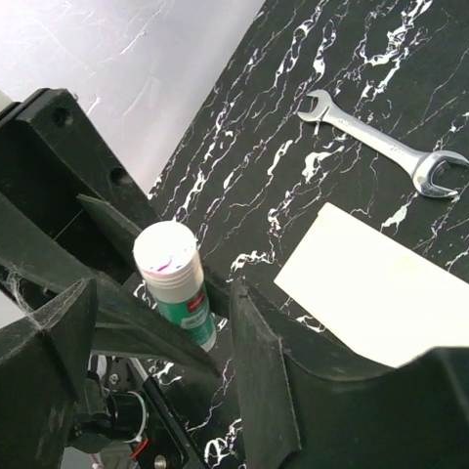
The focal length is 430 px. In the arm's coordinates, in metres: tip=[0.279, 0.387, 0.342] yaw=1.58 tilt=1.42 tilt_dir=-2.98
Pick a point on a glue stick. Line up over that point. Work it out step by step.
Glue stick: pixel (166, 256)
Where the gripper would land: (161, 288)
Error right in the image ≈ 0.015 m
Error up in the image ≈ 0.004 m
Image right, in the arm's axes = (cos(yaw), sin(yaw)) = (cos(1.58), sin(1.58)) = (-0.009, 1.000)
Image up, in the arm's axes = (-sin(yaw), cos(yaw)) = (-1.000, -0.009)
Move = error right × image right + error up × image up = 0.015 × (-0.009, 1.000) + 0.004 × (-1.000, -0.009) = (-0.004, 0.015) m
Target = tip + move = (0.279, 0.387) + (-0.004, 0.015) = (0.275, 0.402) m
Length of the move = √((-0.004)² + 0.015²) = 0.016 m
Lined up before the move (within 0.02 m)? 0.016 < 0.02, so yes
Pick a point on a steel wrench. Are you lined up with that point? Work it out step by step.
Steel wrench: pixel (419, 163)
Where the gripper would land: (161, 288)
Error right in the image ≈ 0.040 m
Error up in the image ≈ 0.200 m
Image right, in the arm's axes = (cos(yaw), sin(yaw)) = (cos(1.58), sin(1.58)) = (-0.009, 1.000)
Image up, in the arm's axes = (-sin(yaw), cos(yaw)) = (-1.000, -0.009)
Move = error right × image right + error up × image up = 0.040 × (-0.009, 1.000) + 0.200 × (-1.000, -0.009) = (-0.200, 0.038) m
Target = tip + move = (0.279, 0.387) + (-0.200, 0.038) = (0.079, 0.425) m
Length of the move = √((-0.200)² + 0.038²) = 0.204 m
Lined up (within 0.02 m)? 0.204 ≥ 0.02, so no
